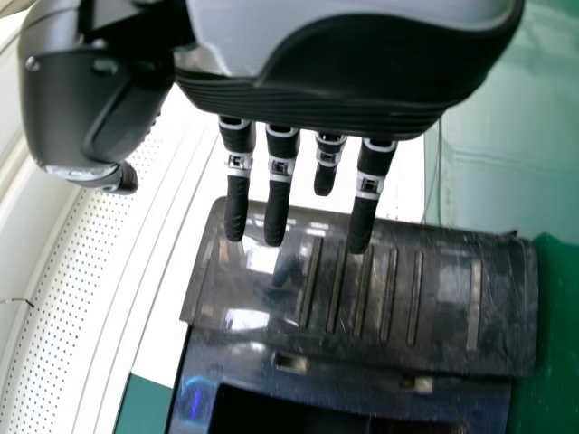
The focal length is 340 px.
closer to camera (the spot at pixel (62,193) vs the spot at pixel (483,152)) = the spot at pixel (483,152)
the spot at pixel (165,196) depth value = 81 cm
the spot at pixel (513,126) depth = 31 cm
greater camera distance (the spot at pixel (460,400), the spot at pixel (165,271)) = the spot at pixel (165,271)
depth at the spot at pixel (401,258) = 23 cm
